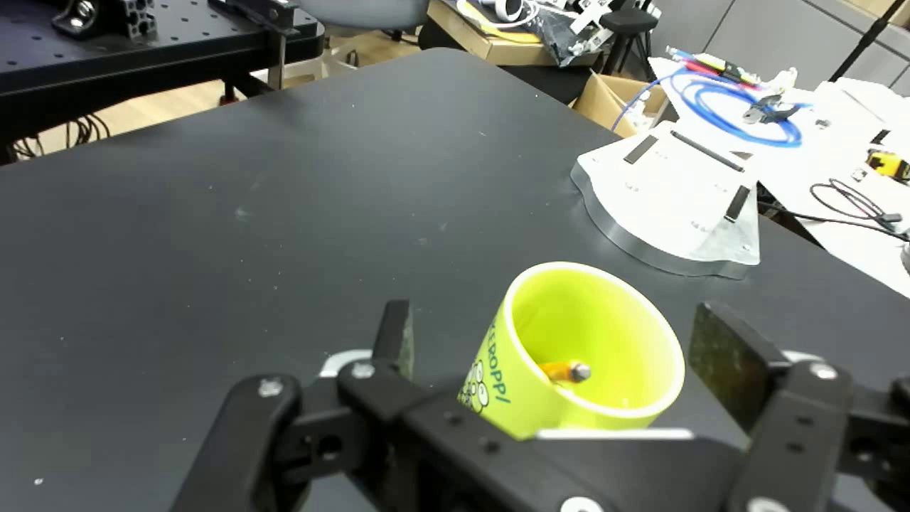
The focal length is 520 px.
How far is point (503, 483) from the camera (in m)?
0.074
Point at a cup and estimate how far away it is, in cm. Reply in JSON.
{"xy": [573, 315], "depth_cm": 27.5}
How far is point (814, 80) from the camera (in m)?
1.986
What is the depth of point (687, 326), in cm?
40.1
